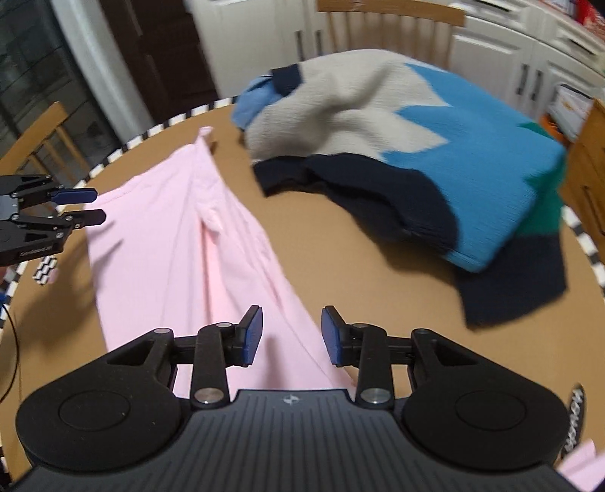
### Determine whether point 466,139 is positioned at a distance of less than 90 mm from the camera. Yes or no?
no

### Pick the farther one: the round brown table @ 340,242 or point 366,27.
point 366,27

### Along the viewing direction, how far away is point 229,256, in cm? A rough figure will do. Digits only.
25

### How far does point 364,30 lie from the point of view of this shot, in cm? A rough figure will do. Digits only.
68

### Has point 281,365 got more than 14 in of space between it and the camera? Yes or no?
no

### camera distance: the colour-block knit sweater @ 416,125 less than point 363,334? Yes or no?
no

